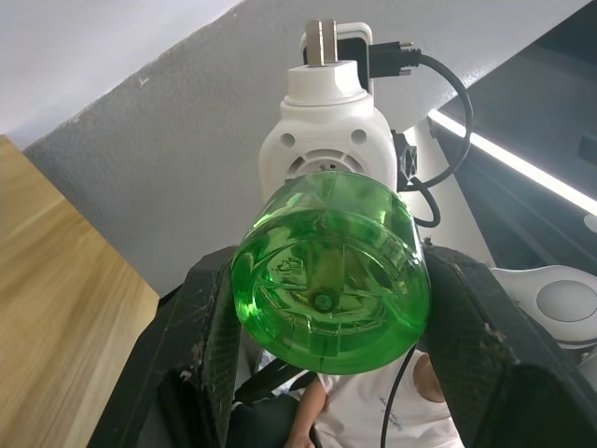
(1) Which sits in front relative to the camera, the point at column 348, row 107 or the point at column 245, row 272?
Solution: The point at column 245, row 272.
(2) From the camera's point of view, is the point at column 104, row 111 more than 110 centimeters away?
Solution: Nope.
(3) How far does the camera sit from the point at column 181, row 67?
Solution: 58 centimeters.
(4) Quick one: the point at column 32, row 243 nearer the lens than the point at column 239, row 287?
Solution: Nope.
(5) Next, the distance between the point at column 245, row 272 and the point at column 341, row 340.
Solution: 3 centimeters.
(6) In this picture, how far from the camera is the point at column 341, row 340?
Solution: 8 centimeters.
